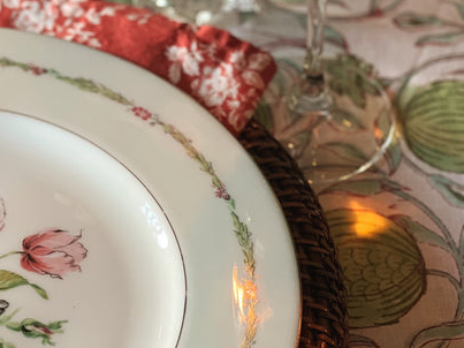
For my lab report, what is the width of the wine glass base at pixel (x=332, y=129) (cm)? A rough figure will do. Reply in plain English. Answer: From the image, the width of the wine glass base at pixel (x=332, y=129) is estimated at 7 cm.
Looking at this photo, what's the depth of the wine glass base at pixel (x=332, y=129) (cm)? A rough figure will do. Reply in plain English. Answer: The wine glass base at pixel (x=332, y=129) has a depth from the camera of 75 cm.
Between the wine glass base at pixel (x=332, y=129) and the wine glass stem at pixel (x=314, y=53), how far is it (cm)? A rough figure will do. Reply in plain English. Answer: Between the wine glass stem at pixel (x=314, y=53) and the wine glass base at pixel (x=332, y=129), the distance is 4 cm.
